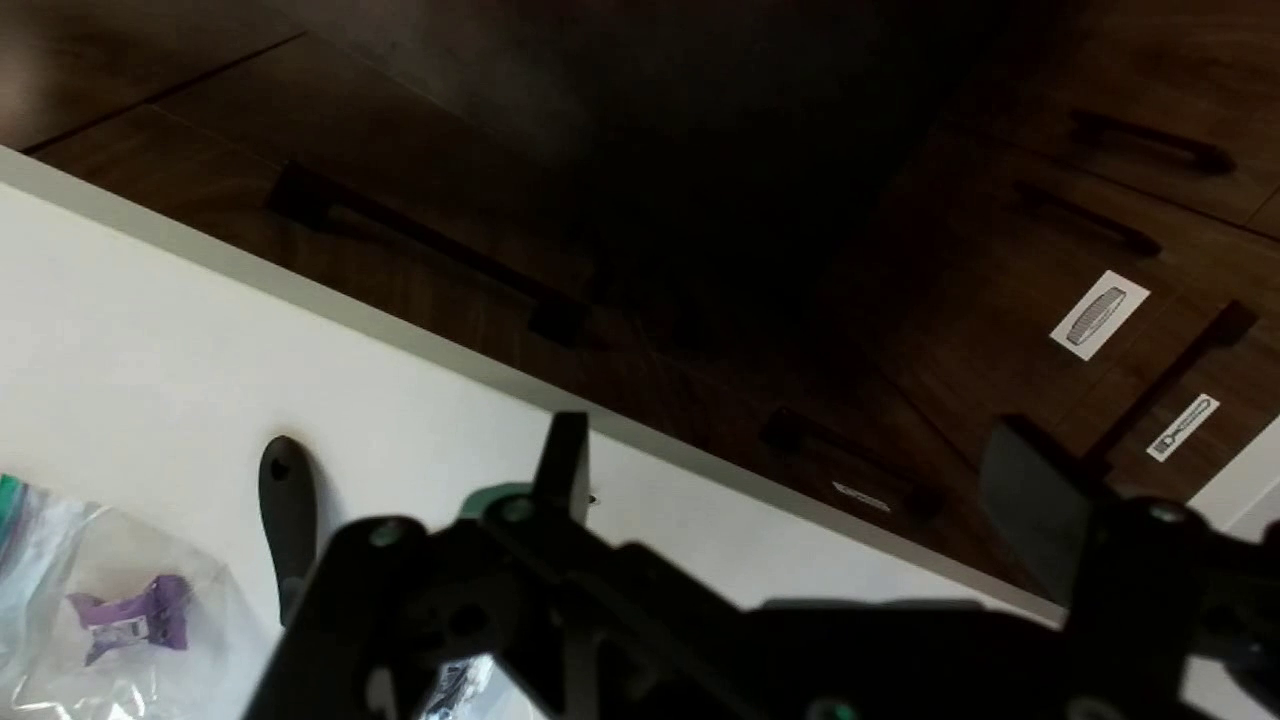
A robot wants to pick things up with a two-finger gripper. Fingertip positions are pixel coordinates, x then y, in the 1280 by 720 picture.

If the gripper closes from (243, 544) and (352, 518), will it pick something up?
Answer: Yes

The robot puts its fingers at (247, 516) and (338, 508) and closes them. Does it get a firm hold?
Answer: Yes

